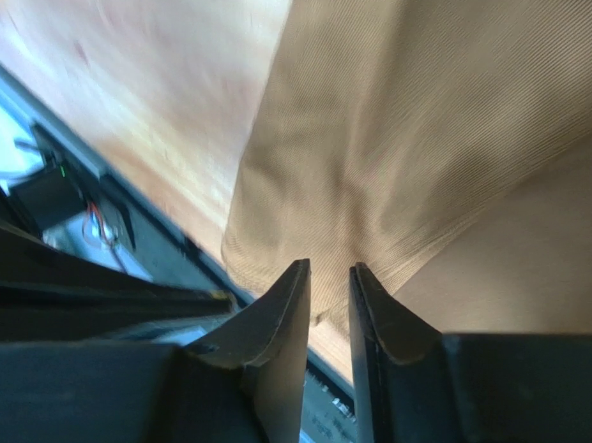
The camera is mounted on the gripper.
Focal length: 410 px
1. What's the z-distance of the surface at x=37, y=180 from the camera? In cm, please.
Looks like 46.4 cm.
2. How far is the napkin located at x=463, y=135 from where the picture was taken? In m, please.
Around 0.123 m.
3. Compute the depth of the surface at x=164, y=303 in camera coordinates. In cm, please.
It's 17.6 cm away.
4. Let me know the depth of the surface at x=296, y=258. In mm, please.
About 222 mm.
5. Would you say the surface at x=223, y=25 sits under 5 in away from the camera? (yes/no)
No.
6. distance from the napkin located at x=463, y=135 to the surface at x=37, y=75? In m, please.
roughly 0.434 m
